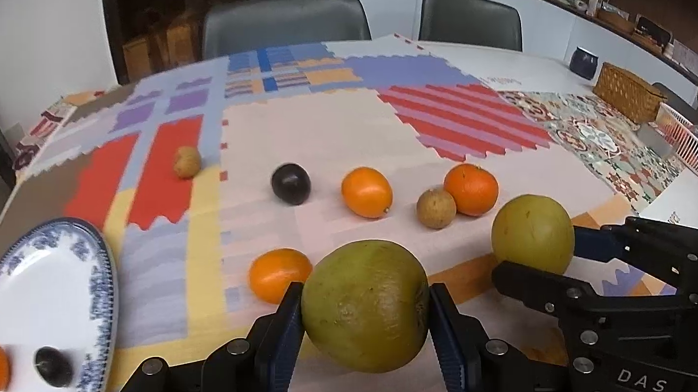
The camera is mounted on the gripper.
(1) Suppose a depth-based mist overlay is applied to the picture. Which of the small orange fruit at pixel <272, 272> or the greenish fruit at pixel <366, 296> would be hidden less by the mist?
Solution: The greenish fruit
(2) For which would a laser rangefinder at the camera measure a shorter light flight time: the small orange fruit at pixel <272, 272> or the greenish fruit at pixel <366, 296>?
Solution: The greenish fruit
